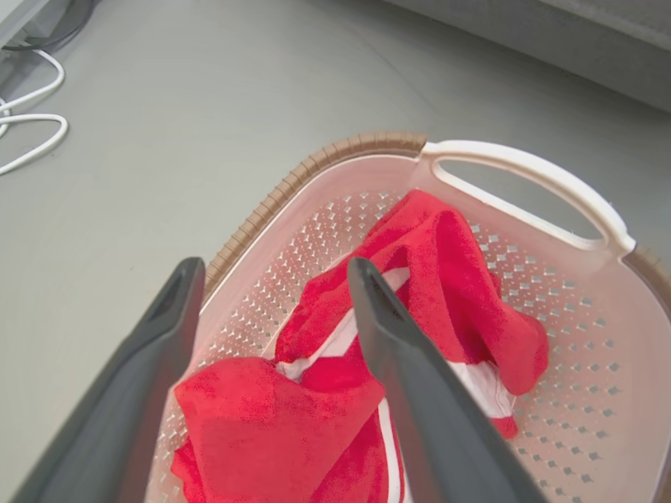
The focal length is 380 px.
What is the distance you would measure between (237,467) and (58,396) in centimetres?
26.5

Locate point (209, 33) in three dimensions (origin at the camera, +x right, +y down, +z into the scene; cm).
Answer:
(-16.7, -29.2, 47.3)

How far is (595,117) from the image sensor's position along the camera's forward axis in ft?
1.320

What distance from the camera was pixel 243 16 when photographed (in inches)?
18.86

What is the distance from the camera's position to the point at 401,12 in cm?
46.7

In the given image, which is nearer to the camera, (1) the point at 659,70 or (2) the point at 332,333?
(2) the point at 332,333

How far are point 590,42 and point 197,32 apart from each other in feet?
1.443

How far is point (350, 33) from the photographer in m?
0.462

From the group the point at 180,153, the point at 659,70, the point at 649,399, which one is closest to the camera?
the point at 649,399

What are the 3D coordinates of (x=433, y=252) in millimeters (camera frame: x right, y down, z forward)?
(52, 0, 207)

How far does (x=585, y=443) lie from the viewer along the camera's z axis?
213mm

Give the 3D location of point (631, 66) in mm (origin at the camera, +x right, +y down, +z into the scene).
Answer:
(233, -147, 310)

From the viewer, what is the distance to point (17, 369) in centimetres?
34.8

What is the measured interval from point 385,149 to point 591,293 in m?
0.140

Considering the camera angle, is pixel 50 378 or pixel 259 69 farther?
pixel 259 69

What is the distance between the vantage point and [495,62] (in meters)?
0.435

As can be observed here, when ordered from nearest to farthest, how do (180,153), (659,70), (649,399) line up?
(649,399), (659,70), (180,153)

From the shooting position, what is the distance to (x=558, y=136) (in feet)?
1.306

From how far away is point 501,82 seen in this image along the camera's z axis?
0.426 m

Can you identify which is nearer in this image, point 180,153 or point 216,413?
point 216,413

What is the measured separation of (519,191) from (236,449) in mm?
335

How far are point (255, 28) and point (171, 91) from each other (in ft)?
0.454

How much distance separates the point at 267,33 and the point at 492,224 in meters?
0.394
